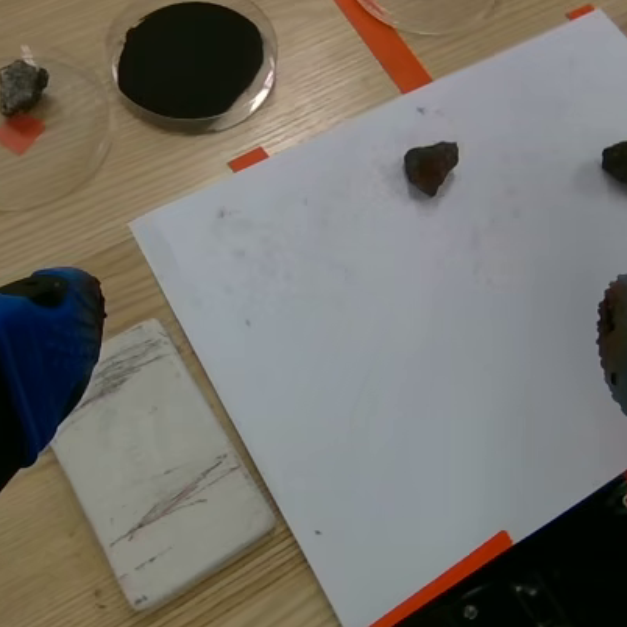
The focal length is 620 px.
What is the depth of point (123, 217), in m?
0.296
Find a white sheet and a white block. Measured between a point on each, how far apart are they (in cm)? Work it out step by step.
White sheet: at (451, 325), depth ≈ 28.6 cm
White block: at (162, 465), depth ≈ 24.7 cm
Gap across the image ≈ 13.7 cm
Depth gap = 28.6 - 24.7 = 3.9 cm
Total distance = √(gap across the image² + depth gap²) = √(13.7² + 3.9²) = 14.2 cm
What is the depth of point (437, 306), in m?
0.289
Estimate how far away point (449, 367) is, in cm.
27.9
